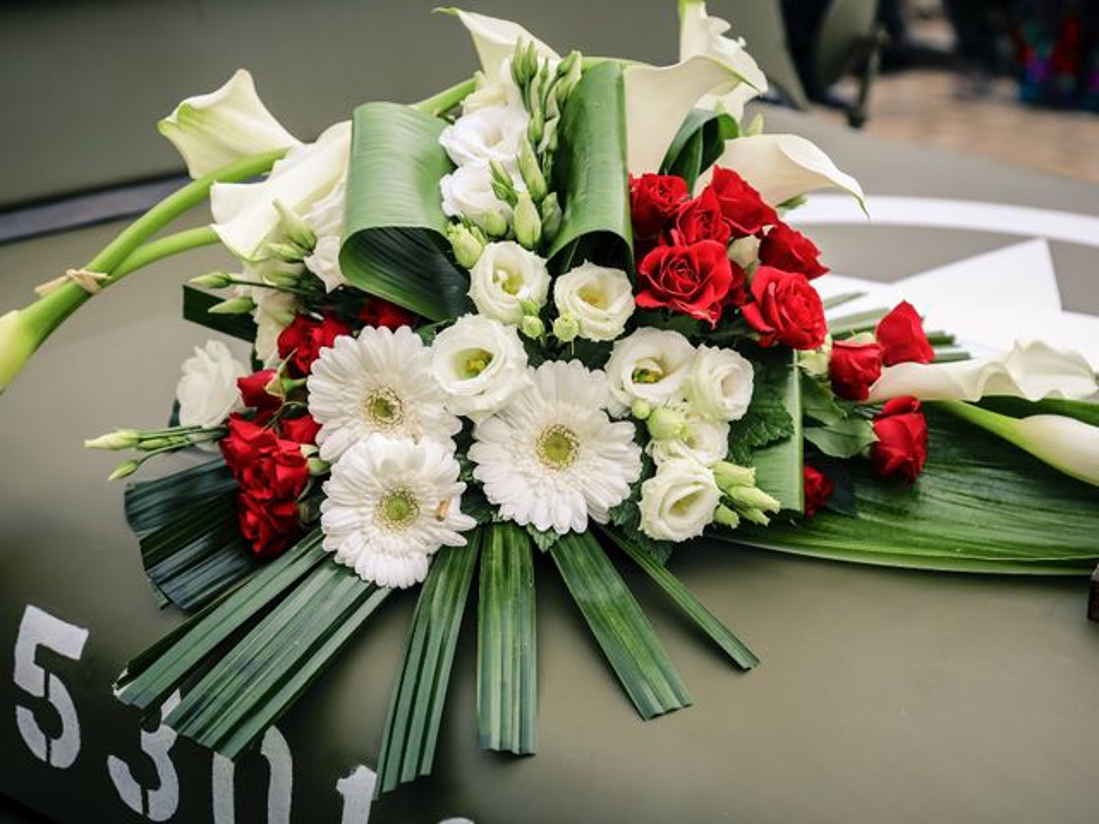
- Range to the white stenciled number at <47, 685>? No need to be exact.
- 1.23 meters
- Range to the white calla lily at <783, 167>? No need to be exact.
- 1.25 meters
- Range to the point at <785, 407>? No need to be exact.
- 1.21 meters
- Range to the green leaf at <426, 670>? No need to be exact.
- 1.10 meters
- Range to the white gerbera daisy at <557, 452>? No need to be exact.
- 1.19 meters
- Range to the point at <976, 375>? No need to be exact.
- 1.24 meters
